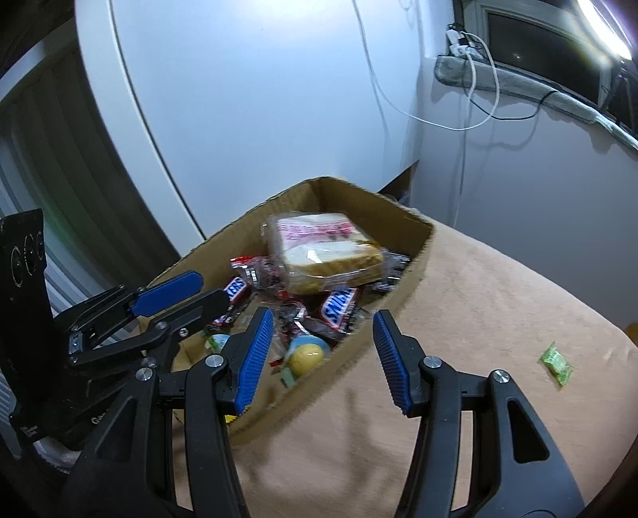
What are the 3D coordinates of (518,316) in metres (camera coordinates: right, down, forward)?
(0.196, 0.063, 0.179)

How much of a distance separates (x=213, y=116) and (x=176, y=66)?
0.253 ft

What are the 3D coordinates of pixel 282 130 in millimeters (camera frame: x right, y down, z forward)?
(-53, -165, 302)

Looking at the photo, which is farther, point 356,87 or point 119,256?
point 356,87

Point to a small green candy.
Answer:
(556, 365)

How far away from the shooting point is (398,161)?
57.0 centimetres

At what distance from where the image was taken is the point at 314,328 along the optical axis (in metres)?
0.174

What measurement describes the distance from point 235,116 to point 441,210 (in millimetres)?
659

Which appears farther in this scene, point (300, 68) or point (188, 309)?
point (300, 68)

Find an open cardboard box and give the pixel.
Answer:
[415,247]

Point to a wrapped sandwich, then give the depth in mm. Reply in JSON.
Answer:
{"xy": [323, 251], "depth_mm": 187}

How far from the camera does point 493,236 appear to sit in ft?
1.955

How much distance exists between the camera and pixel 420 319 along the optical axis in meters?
0.203

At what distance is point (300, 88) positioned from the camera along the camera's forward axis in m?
0.284

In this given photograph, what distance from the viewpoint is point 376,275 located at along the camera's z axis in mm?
195

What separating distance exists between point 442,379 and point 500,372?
2.5 cm

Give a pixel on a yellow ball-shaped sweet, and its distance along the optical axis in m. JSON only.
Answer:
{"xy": [305, 357], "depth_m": 0.157}

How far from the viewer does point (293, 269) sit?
177 millimetres

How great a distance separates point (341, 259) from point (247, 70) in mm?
243

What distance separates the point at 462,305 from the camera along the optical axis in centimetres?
20.3

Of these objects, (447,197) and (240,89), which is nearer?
(240,89)
